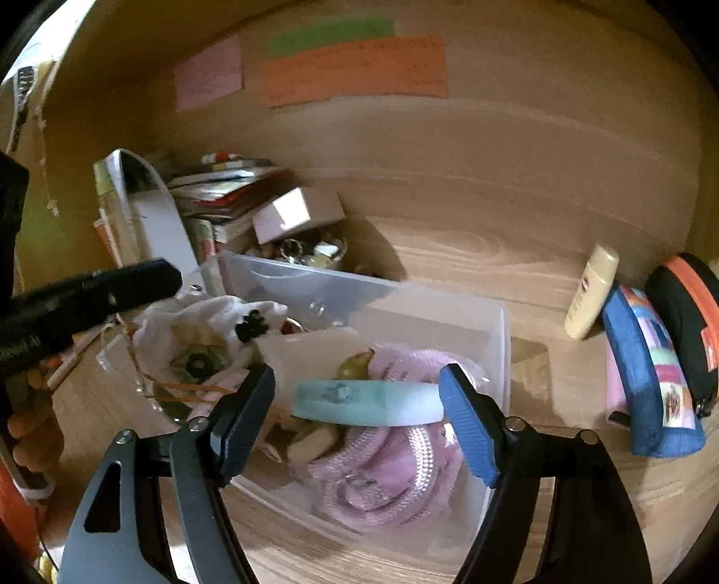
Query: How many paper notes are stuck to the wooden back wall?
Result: Three
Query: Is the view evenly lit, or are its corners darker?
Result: The corners are darker
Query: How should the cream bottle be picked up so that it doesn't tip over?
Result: Grip it gently around its sides and lift straight up
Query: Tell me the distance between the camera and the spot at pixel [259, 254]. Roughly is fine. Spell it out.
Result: twenty-eight centimetres
